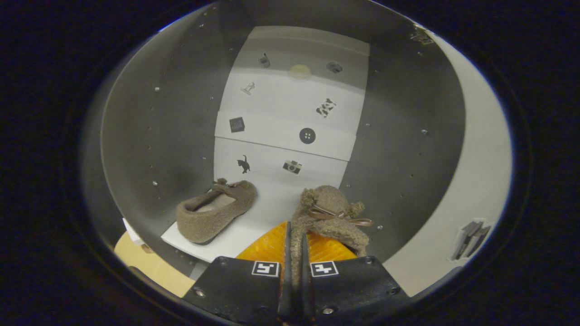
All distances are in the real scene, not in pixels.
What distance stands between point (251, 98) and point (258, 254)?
0.347 m

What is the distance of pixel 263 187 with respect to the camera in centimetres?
36.7

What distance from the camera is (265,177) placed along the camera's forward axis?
1.188 feet

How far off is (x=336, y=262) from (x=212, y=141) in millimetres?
370

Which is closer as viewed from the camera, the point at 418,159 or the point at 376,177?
the point at 418,159

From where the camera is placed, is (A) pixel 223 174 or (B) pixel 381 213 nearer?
(B) pixel 381 213

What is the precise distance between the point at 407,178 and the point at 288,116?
0.916ft

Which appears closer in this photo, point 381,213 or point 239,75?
point 381,213

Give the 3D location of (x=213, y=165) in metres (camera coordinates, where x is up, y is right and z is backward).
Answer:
(-0.003, -0.217, -0.350)

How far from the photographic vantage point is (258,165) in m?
0.354

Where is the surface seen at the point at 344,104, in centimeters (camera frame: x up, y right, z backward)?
(16.5, 12.1, -31.1)

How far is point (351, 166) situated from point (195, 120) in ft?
1.194

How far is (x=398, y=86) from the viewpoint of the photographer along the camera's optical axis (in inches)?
6.35

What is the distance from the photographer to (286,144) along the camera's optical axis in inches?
13.37

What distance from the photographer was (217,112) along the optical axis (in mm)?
305

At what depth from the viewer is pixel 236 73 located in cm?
27.7

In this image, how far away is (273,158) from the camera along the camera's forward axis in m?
0.350
